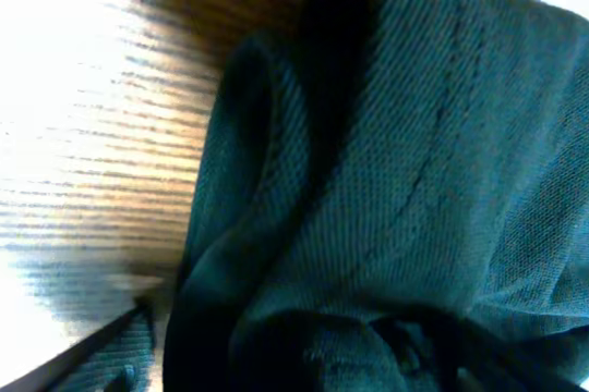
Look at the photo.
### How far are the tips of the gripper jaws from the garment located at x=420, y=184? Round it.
approximately 5 cm

